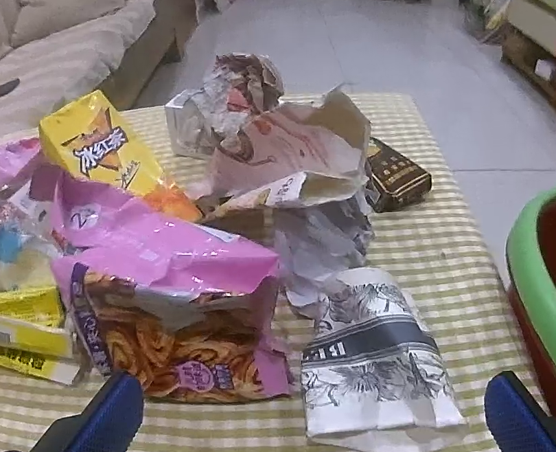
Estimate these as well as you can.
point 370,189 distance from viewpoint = 32 centimeters
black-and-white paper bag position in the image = 376,374
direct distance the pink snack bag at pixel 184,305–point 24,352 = 15 centimeters
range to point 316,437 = 18 centimeters
